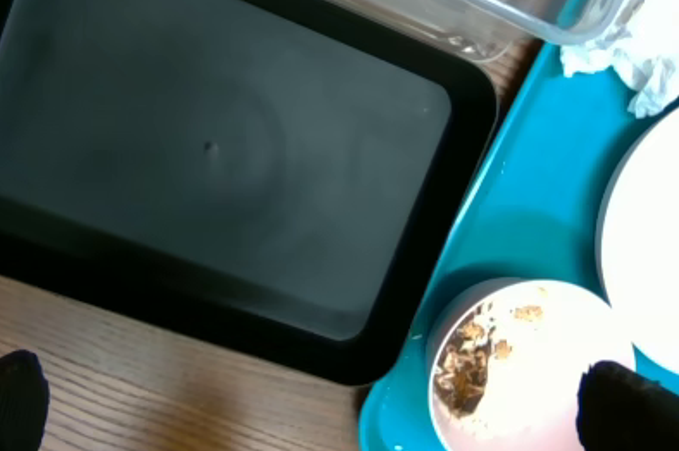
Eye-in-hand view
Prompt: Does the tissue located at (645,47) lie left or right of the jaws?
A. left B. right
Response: B

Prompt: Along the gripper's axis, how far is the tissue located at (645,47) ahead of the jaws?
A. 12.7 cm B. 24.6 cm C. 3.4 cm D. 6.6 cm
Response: B

